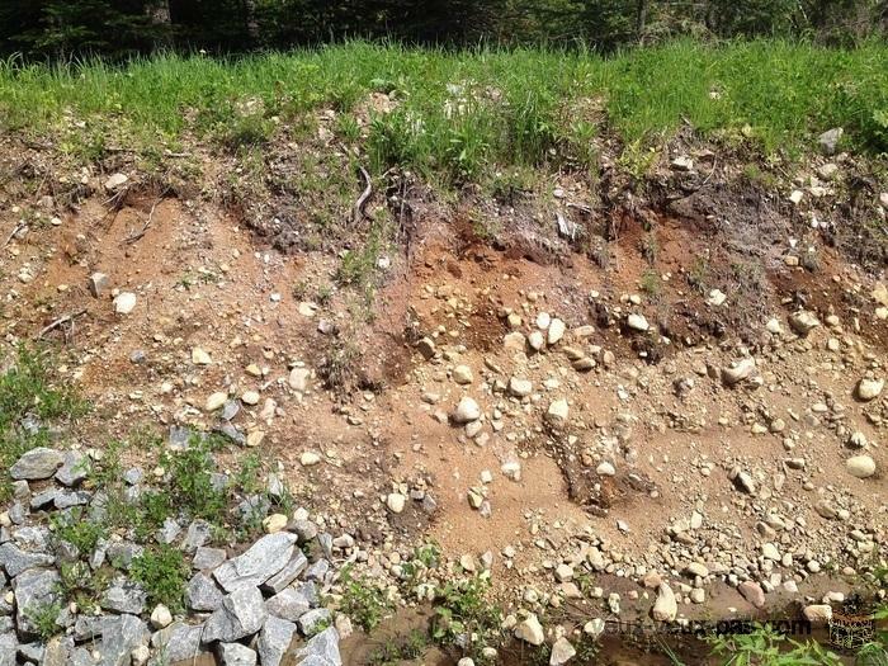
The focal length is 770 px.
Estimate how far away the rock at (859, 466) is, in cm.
464.8
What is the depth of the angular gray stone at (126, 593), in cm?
354.9
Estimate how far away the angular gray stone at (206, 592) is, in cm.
360.0
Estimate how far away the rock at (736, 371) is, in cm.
489.1
